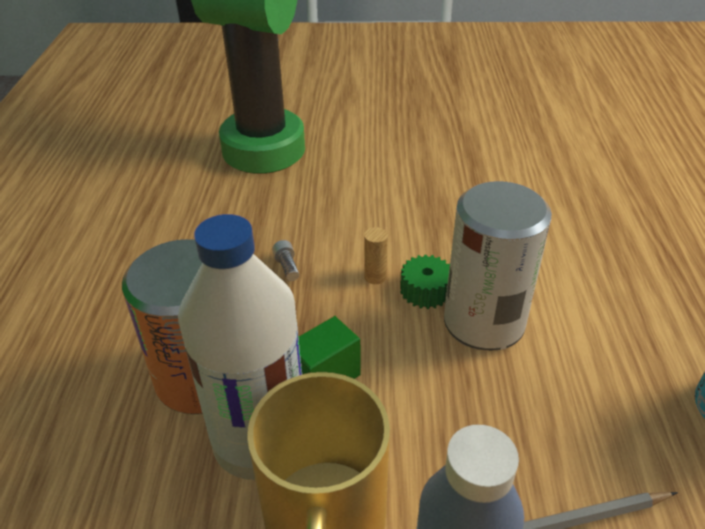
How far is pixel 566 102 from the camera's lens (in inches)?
32.69

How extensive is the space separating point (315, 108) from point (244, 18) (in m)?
0.221

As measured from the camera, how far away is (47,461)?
1.507 feet

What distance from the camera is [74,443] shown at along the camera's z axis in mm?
470

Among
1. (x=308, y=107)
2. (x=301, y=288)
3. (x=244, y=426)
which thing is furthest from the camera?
(x=308, y=107)

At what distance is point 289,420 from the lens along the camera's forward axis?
40.9cm

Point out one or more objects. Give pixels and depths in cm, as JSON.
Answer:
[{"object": "bottle", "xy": [236, 335], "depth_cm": 36.0}, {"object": "gear", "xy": [425, 281], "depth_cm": 55.7}]

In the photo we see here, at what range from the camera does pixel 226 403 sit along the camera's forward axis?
393 mm

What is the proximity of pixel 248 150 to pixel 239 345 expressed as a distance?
377mm

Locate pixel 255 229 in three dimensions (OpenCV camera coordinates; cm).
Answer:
(-9.4, -3.4, 64.8)

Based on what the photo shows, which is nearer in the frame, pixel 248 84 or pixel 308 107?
pixel 248 84

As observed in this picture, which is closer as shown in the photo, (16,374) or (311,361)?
(311,361)

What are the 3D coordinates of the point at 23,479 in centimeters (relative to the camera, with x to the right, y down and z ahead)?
(-22.1, 14.4, 45.0)

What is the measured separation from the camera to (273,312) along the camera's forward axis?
1.208ft

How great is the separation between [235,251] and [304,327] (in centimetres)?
21.8

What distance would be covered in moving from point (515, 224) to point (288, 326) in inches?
6.93

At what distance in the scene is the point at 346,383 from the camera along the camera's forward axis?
39.0 centimetres

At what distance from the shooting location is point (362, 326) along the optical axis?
55.1 centimetres
